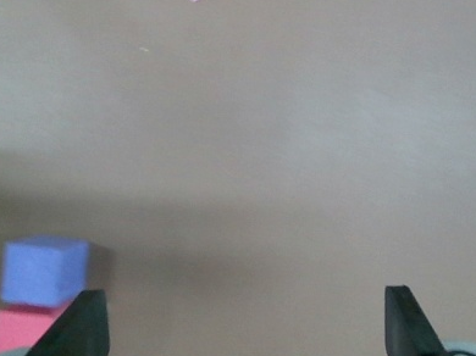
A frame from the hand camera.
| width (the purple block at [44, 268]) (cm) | 9 |
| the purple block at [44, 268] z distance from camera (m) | 0.48 |
